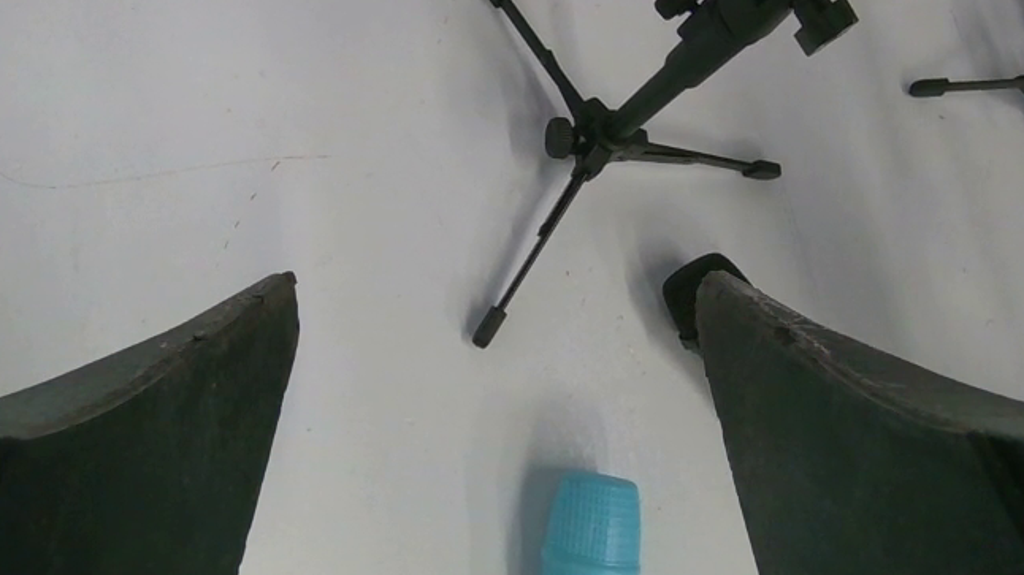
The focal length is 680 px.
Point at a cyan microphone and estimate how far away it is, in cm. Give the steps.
Location: (590, 534)
Edges: (546, 527), (641, 531)
Apparent size = √((641 − 546)² + (531 − 527)²) = 95 px
Real size ≈ 4.3 cm
Depth = focal length × real size / apparent size = 680 × 4.3 / 95 = 30.8 cm
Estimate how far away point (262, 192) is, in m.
0.340
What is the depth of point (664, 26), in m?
0.432
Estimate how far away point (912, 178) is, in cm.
45.4
